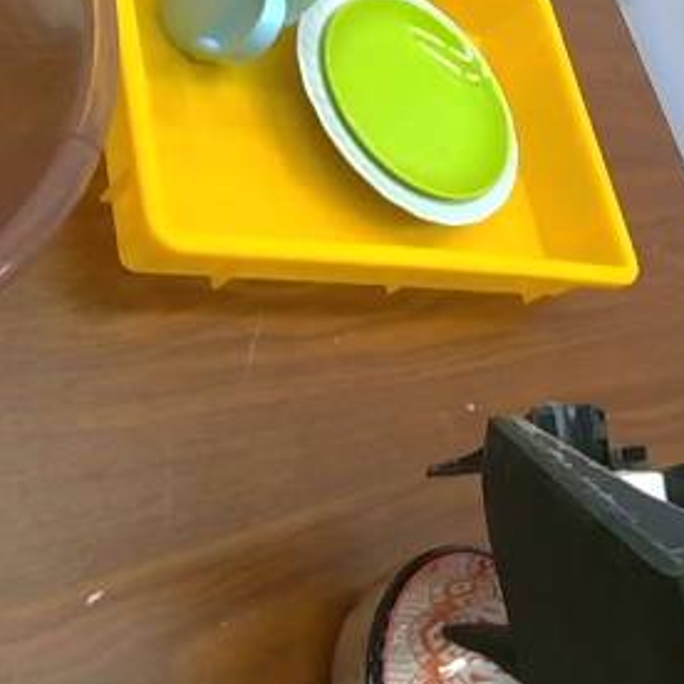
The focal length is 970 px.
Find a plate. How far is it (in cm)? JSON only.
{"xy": [415, 90], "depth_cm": 63.1}
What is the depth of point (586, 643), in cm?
10.4
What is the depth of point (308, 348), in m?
0.55
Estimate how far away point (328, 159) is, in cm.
61.1
